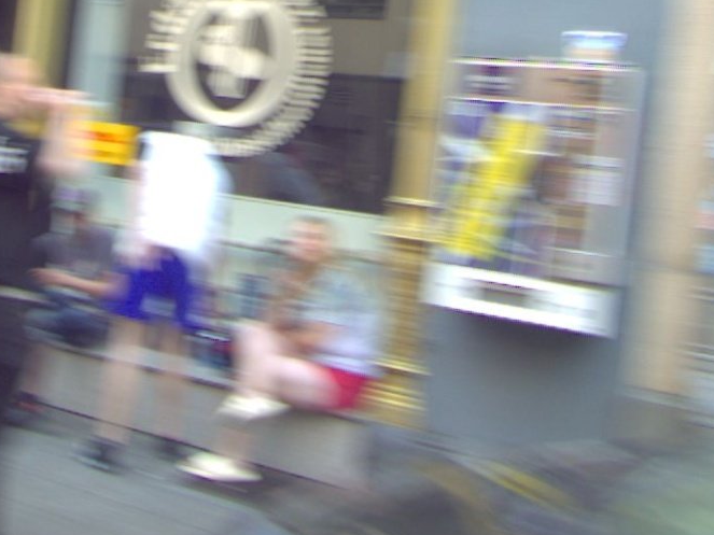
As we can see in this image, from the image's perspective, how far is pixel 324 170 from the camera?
9691 millimetres

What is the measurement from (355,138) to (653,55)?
594 cm

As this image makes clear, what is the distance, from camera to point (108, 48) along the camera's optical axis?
6.25 meters

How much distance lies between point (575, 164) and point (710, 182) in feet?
1.83

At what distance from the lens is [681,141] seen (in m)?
4.53

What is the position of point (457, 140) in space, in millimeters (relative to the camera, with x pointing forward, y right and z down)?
(4501, 398, -514)

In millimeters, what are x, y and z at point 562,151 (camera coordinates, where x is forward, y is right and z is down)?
(4371, 796, -452)

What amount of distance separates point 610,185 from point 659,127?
16.6 inches

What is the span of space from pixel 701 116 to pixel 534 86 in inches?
26.9

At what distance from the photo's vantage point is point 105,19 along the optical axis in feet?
20.3

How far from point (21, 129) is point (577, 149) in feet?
7.20

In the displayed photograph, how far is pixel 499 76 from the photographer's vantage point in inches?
176

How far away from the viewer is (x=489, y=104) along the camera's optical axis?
14.8ft

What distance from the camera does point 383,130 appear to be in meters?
10.2

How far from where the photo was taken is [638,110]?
4.53 metres

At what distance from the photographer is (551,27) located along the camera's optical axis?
4.69 metres

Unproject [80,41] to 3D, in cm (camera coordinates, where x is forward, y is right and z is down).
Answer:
(583, -158, -124)

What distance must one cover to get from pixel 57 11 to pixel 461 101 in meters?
2.56
